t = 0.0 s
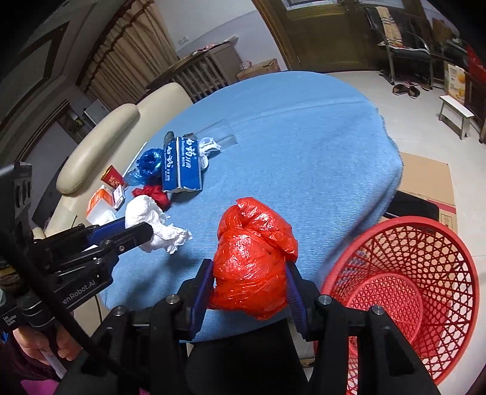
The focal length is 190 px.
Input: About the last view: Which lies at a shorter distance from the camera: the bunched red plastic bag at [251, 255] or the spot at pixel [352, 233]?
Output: the bunched red plastic bag at [251, 255]
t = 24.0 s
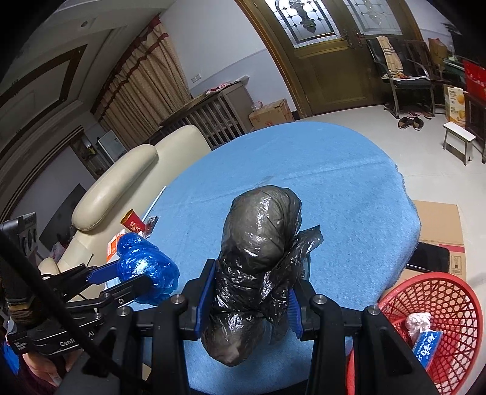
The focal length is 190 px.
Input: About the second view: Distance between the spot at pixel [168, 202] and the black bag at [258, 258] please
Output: 65 cm
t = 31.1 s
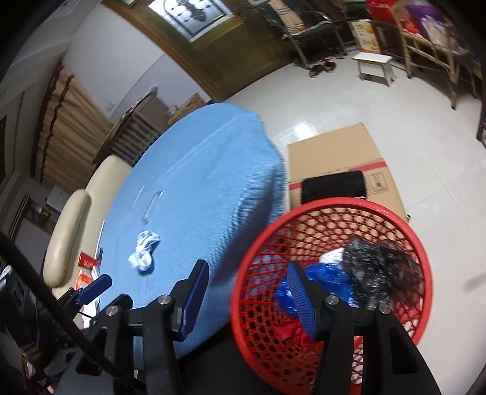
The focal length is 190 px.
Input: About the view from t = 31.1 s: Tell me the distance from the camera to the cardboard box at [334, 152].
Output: 39 cm
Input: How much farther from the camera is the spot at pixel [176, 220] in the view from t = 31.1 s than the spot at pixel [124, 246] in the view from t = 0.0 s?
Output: 17 cm
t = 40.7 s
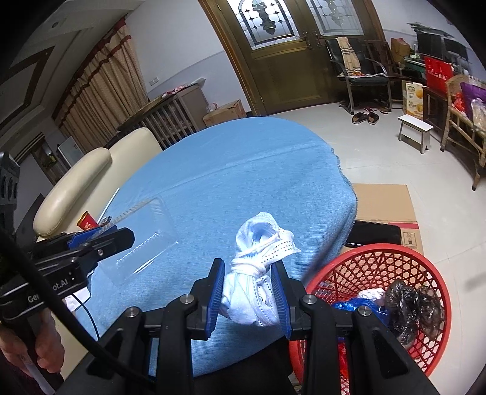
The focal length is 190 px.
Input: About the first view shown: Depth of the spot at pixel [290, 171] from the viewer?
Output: 24 cm
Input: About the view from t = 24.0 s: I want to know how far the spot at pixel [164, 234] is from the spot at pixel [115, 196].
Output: 34 cm
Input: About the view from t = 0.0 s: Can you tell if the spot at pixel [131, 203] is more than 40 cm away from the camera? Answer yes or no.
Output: no
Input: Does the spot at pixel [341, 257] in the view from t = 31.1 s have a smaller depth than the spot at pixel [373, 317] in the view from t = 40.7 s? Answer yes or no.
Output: no
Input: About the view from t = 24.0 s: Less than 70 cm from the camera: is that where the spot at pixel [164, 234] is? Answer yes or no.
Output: yes
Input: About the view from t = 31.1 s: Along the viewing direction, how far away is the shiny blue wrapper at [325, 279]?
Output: 23 cm
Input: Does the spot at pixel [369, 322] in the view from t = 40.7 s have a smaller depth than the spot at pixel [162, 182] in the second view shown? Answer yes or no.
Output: yes
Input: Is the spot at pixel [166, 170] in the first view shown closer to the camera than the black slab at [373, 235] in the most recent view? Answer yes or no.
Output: yes
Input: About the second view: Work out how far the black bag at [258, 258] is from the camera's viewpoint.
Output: 9 cm
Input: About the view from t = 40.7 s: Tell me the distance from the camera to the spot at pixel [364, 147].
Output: 124 cm
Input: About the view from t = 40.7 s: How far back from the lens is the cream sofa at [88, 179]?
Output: 58 cm
